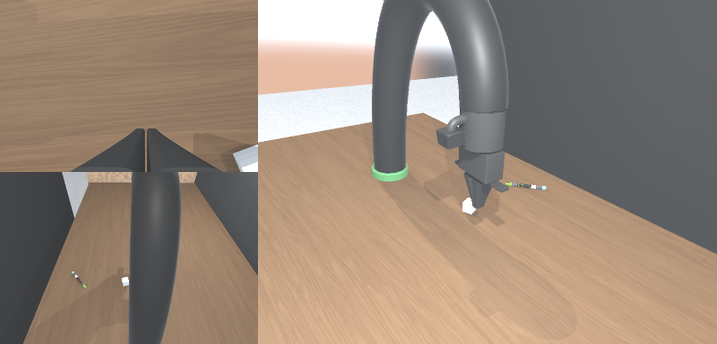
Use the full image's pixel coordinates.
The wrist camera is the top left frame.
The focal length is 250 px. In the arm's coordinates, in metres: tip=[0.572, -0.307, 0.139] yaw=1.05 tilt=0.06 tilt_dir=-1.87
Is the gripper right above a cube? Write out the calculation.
Cube: pixel (254, 161)
Where the gripper would land: (150, 104)
Offset right in the image ≈ 0.083 m
Offset up in the image ≈ -0.039 m
Image right, in the arm's axes = (cos(yaw), sin(yaw)) = (cos(1.05), sin(1.05)) = (0.498, 0.867)
Image up, in the arm's axes = (-sin(yaw), cos(yaw)) = (-0.867, 0.498)
Move = offset right × image right + offset up × image up = 0.083 × (0.498, 0.867) + (-0.039) × (-0.867, 0.498) = (0.075, 0.053) m
Target = tip + move = (0.572, -0.307) + (0.075, 0.053) = (0.647, -0.254) m
Length of the move = √(0.075² + 0.053²) = 0.092 m
Lined up (within 0.02 m)? 0.092 ≥ 0.02, so no
